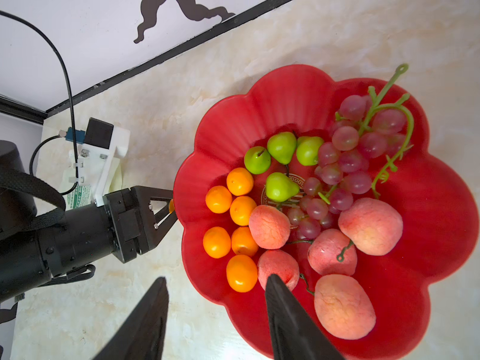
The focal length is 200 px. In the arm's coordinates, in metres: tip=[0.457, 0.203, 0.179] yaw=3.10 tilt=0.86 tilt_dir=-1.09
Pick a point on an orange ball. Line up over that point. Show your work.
Orange ball: pixel (219, 198)
Going straight down, the gripper lands at: (277, 254)
Offset right in the picture ≈ -0.064 m
Offset up in the picture ≈ 0.056 m
Picture right, in the arm's axes = (cos(yaw), sin(yaw)) = (cos(3.10), sin(3.10)) = (-0.999, 0.042)
Picture up, in the arm's axes = (-sin(yaw), cos(yaw)) = (-0.042, -0.999)
Move = offset right × picture right + offset up × picture up = -0.064 × (-0.999, 0.042) + 0.056 × (-0.042, -0.999) = (0.062, -0.059) m
Goal = tip + move = (0.457, 0.203) + (0.062, -0.059) = (0.519, 0.144) m
Distance to move = √(0.062² + (-0.059)²) = 0.086 m
Lined up to begin with (within 0.02 m)? 0.086 ≥ 0.02, so no
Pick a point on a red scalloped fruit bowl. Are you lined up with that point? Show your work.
Red scalloped fruit bowl: pixel (293, 100)
Going straight down, the gripper lands at: (277, 254)
Offset right in the picture ≈ 0.030 m
Offset up in the picture ≈ 0.149 m
Picture right, in the arm's axes = (cos(yaw), sin(yaw)) = (cos(3.10), sin(3.10)) = (-0.999, 0.042)
Picture up, in the arm's axes = (-sin(yaw), cos(yaw)) = (-0.042, -0.999)
Move = offset right × picture right + offset up × picture up = 0.030 × (-0.999, 0.042) + 0.149 × (-0.042, -0.999) = (-0.036, -0.148) m
Goal = tip + move = (0.457, 0.203) + (-0.036, -0.148) = (0.421, 0.055) m
Distance to move = √((-0.036)² + (-0.148)²) = 0.152 m
Lined up (within 0.02 m)? 0.152 ≥ 0.02, so no
